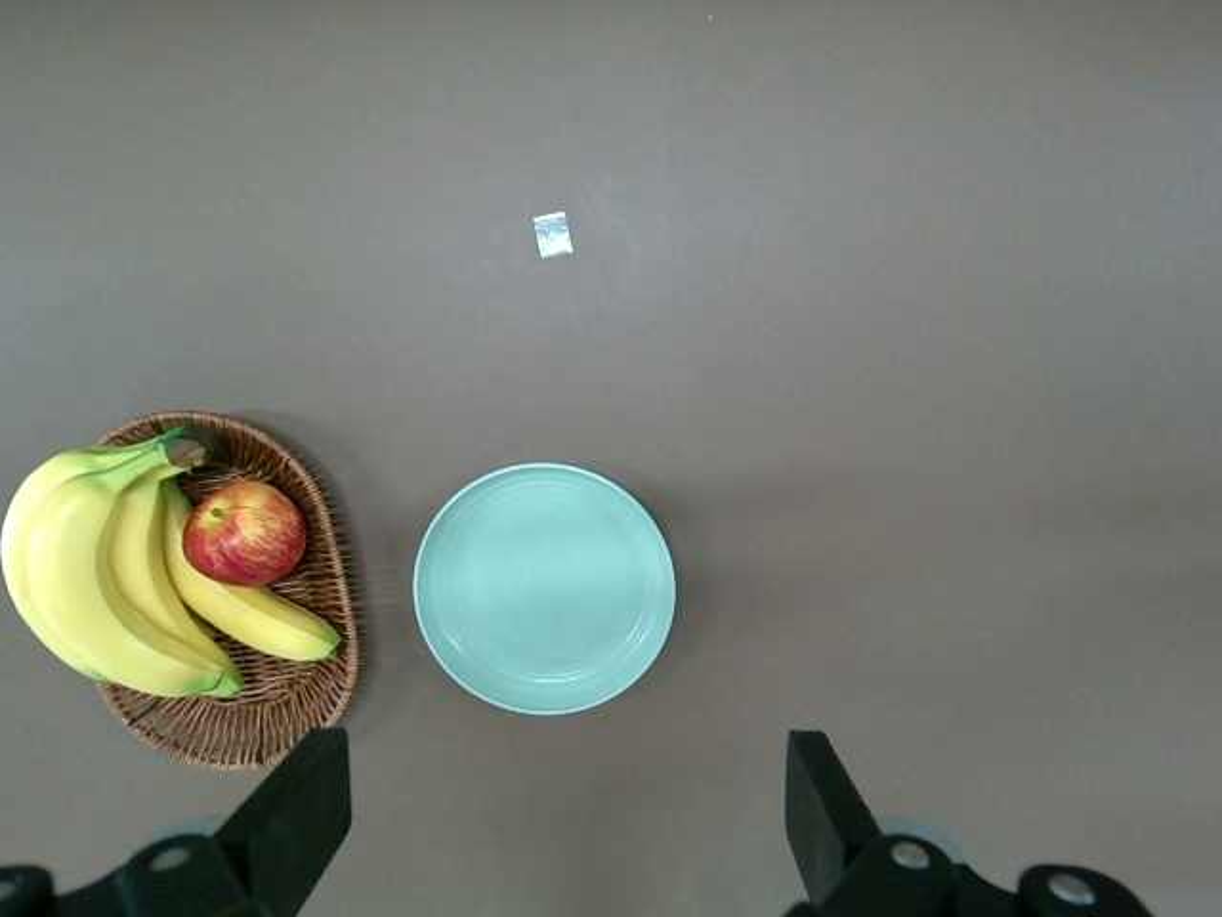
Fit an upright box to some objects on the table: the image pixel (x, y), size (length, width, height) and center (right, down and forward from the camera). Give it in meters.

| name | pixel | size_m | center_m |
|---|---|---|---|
| turquoise plate | [541, 589] | [0.193, 0.192, 0.019] | [-0.050, 0.102, 0.573] |

